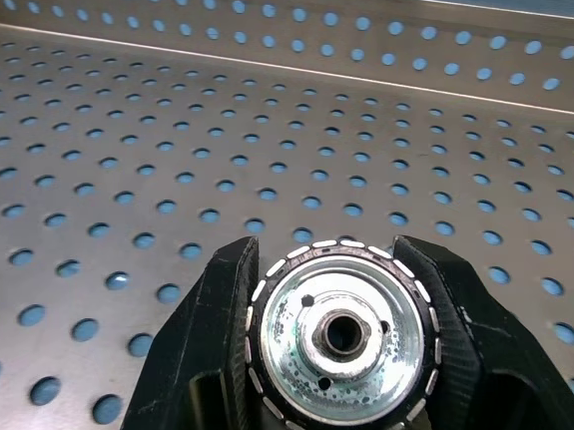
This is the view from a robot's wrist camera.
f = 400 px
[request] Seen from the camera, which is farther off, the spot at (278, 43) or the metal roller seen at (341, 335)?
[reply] the spot at (278, 43)
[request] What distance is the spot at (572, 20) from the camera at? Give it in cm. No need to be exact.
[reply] about 18 centimeters
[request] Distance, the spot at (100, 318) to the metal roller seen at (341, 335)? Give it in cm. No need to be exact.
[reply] about 7 centimeters
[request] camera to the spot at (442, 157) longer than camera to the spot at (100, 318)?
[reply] yep
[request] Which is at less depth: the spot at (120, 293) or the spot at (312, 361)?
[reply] the spot at (312, 361)
